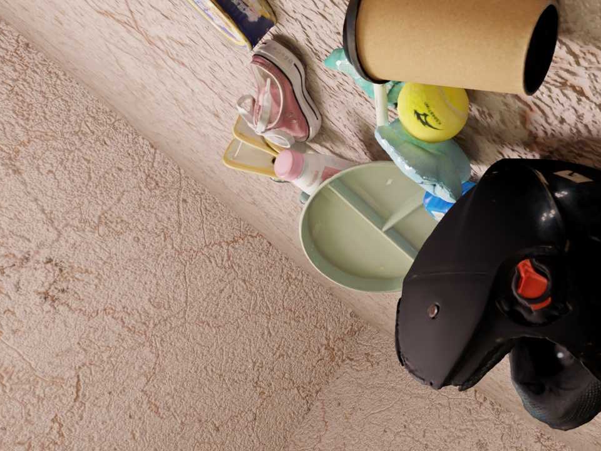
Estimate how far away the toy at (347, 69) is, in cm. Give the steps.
Edges: (326, 58), (398, 97)
Physical size ≈ 8.5 cm
Size in pixels = √((398 - 326)² + (97 - 58)²) = 82 px
Focal length ≈ 570 px
Distance from the camera = focal length · physical size / size in pixels = 570 · 8.5 / 82 = 59.1 cm
